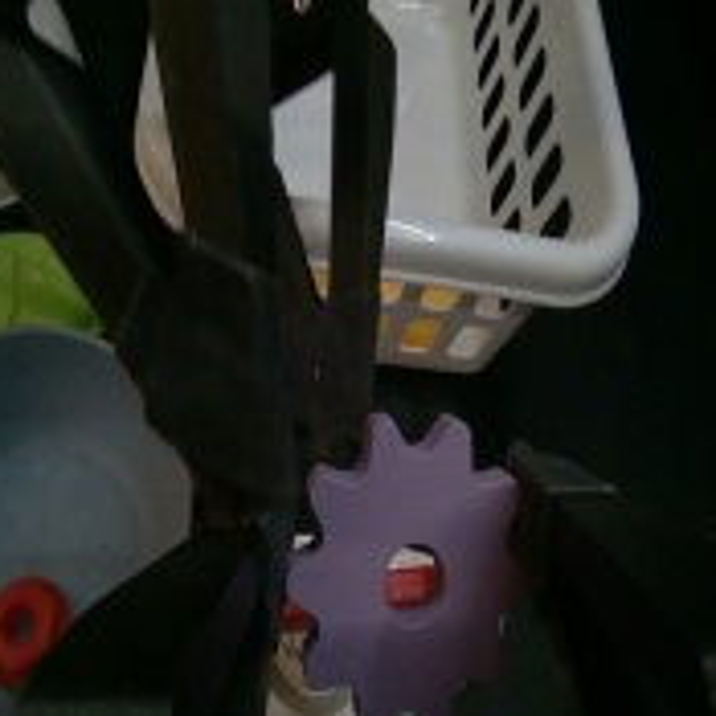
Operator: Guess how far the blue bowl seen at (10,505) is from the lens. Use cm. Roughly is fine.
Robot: Approx. 27 cm
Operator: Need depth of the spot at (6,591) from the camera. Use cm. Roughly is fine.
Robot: Approx. 25 cm
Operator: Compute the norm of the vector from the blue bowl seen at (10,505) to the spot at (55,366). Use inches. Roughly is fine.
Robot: Approx. 2 in
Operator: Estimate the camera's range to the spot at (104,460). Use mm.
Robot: Approx. 284 mm
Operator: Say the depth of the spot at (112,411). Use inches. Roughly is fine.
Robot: Approx. 11 in
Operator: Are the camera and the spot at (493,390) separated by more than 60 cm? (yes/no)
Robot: No
